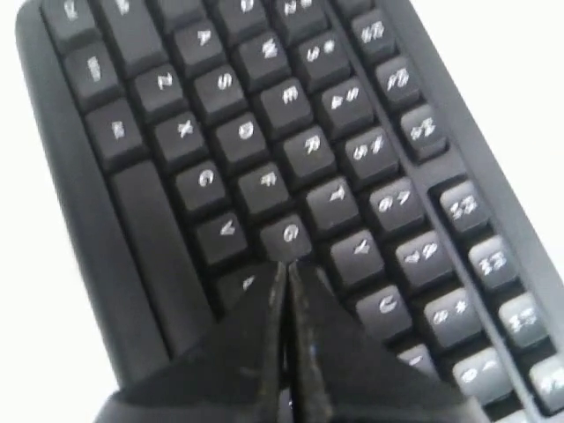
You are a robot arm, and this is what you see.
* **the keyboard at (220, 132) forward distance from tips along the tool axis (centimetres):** 4.6
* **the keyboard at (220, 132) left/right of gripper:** left
